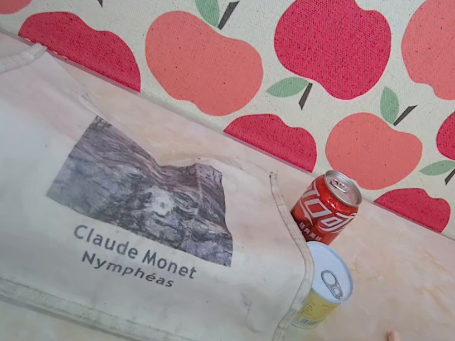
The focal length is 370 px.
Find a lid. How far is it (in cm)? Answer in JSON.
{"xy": [333, 283], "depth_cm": 42.0}
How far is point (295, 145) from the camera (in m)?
0.68
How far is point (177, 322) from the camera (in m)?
0.34
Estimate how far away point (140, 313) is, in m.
0.33
